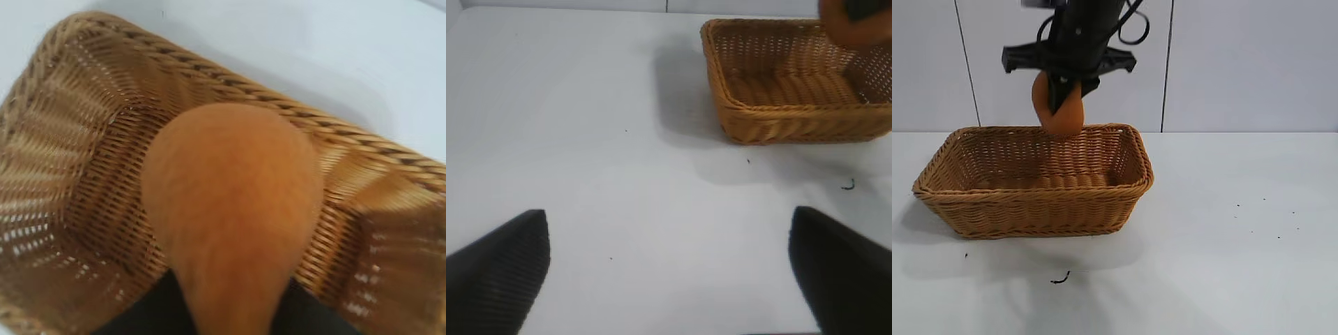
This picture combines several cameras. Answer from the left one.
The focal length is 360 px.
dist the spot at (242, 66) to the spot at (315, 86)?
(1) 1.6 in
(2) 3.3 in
(1)
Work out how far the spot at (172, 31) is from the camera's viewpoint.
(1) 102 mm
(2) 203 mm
(2)
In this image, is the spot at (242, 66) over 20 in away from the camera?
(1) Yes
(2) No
(2)
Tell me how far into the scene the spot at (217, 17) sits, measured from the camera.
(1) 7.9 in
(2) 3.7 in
(1)
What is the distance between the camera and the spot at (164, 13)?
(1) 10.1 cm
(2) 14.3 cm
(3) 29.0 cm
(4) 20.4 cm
(4)
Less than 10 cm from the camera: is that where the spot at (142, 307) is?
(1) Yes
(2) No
(1)
